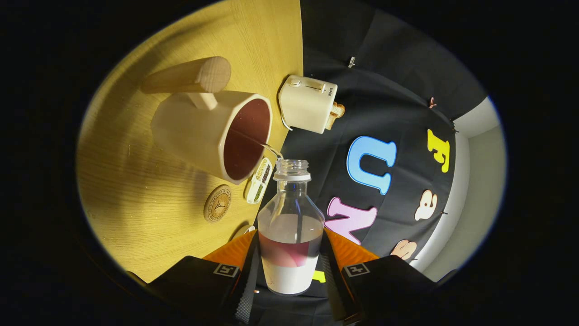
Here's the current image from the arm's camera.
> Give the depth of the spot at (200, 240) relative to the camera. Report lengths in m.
About 0.210 meters.
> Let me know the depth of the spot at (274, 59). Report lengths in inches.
The camera is 11.3 inches from the spot at (274, 59).
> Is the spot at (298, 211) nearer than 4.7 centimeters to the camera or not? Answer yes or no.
no
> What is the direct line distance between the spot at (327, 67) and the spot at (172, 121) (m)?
approx 1.110 meters
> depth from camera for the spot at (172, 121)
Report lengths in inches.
The camera is 3.2 inches from the spot at (172, 121).
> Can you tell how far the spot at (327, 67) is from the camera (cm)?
Its depth is about 79.4 centimeters.
